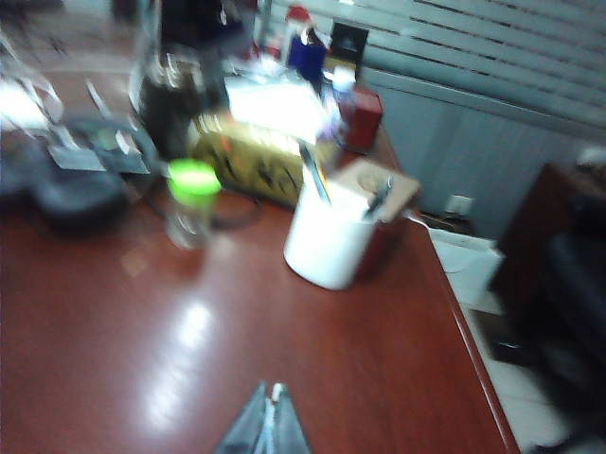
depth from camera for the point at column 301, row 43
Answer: ~134.4 cm
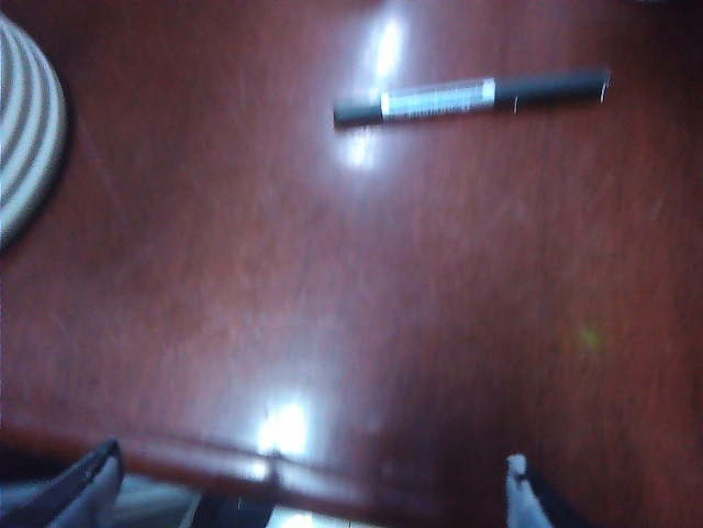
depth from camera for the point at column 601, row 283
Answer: ~21.8 cm
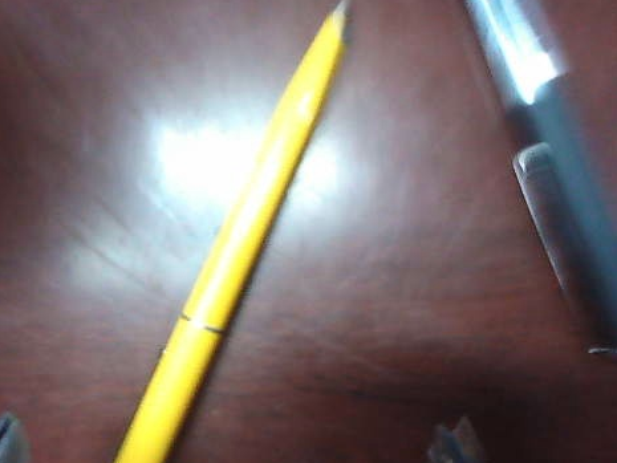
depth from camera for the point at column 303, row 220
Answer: ~14.2 cm
